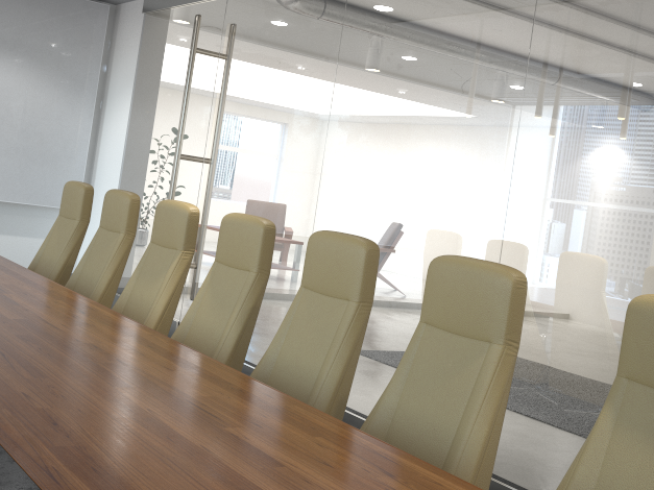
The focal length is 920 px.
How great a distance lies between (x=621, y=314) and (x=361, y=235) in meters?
2.28

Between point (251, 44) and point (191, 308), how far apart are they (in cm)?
415

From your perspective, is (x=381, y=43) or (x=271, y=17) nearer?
(x=381, y=43)

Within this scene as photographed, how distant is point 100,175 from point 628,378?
9072mm

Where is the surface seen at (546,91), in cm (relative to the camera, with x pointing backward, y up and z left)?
(-529, 89, -127)

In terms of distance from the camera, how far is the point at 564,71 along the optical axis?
5183 mm

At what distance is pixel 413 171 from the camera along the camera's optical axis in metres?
6.20

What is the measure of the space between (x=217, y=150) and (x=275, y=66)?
1128 millimetres

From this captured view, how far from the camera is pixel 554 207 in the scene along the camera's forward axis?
517 centimetres

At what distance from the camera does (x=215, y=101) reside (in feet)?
28.4

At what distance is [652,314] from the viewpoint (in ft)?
8.61

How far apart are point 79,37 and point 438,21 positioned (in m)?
5.94

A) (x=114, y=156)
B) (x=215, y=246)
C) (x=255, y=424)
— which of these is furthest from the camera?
(x=114, y=156)

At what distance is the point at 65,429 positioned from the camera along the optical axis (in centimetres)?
227

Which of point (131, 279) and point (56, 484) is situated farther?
point (131, 279)

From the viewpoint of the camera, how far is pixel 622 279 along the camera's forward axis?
476cm

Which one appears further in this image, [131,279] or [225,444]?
[131,279]

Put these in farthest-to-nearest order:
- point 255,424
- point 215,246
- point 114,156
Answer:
point 114,156 → point 215,246 → point 255,424

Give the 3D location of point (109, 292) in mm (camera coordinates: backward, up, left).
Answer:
(-5554, -280, 1299)

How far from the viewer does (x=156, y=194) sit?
375 inches

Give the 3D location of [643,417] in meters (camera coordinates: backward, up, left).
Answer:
(-2.60, -0.48, -0.88)

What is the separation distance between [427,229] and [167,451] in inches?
158

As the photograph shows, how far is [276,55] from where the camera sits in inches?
308
